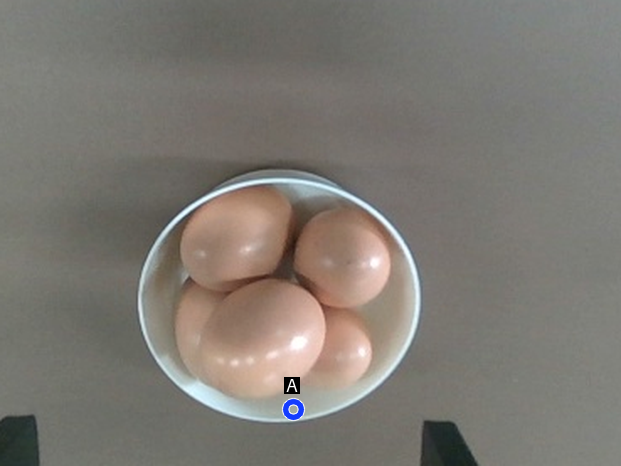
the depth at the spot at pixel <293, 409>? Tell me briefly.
It's roughly 29.8 cm from the lens.
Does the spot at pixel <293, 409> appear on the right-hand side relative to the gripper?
yes
